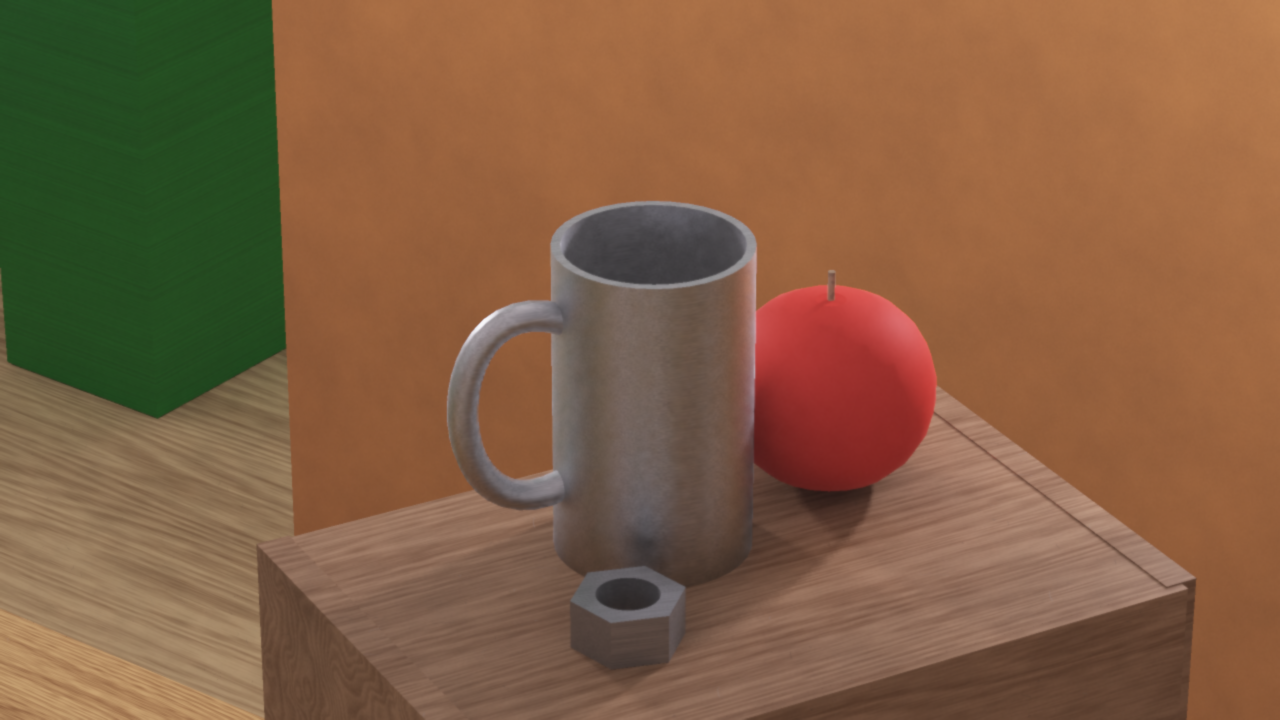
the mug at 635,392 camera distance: 1.32 meters
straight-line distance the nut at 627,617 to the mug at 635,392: 0.07 meters
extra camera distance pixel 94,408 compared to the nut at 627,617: 2.53 meters
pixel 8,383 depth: 3.88 meters
